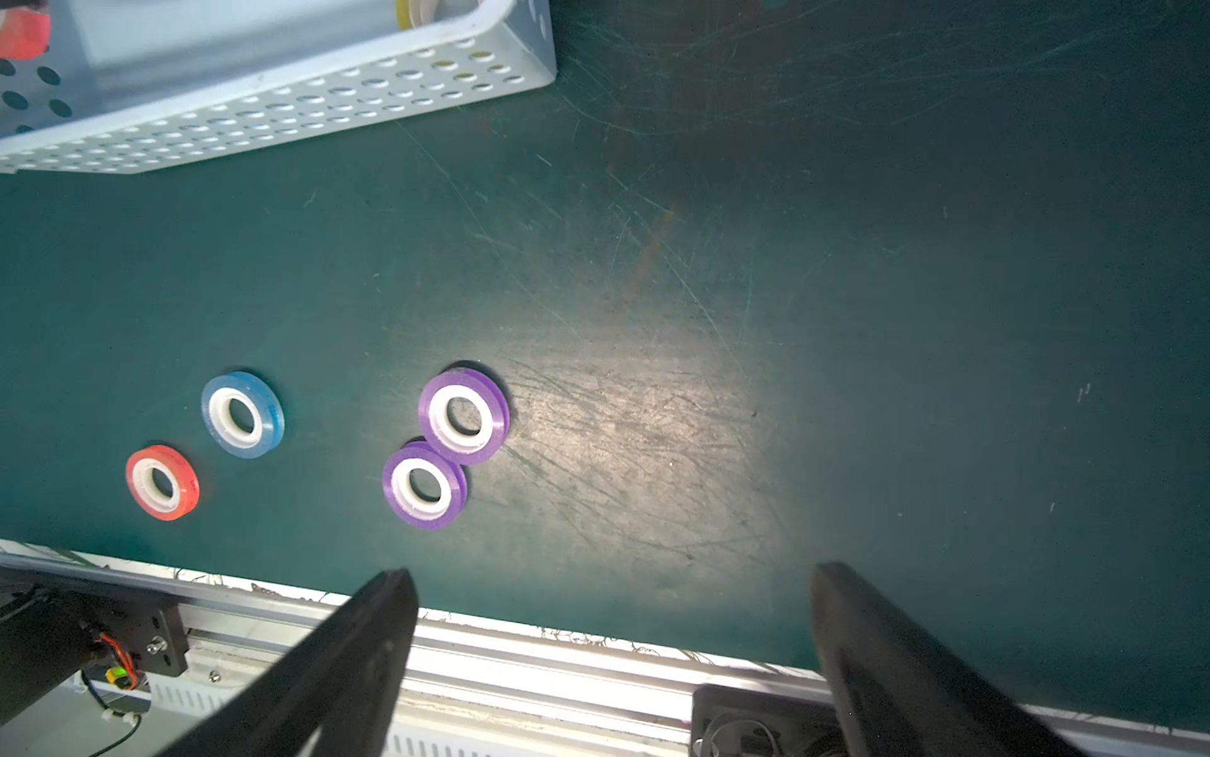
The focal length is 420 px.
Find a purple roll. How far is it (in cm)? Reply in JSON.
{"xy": [464, 448], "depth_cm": 25.3}
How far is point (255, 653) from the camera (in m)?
0.33
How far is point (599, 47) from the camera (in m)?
0.20
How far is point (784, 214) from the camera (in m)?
0.20
